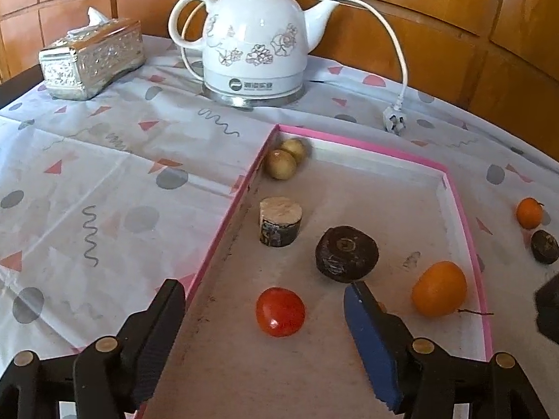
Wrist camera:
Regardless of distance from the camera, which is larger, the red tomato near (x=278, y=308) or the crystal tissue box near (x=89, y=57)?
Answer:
crystal tissue box
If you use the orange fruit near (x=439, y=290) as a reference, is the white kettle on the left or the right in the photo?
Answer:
left
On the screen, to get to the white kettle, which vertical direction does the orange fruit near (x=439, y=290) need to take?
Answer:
up
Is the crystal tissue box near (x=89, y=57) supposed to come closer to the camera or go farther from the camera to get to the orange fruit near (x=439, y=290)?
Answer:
closer
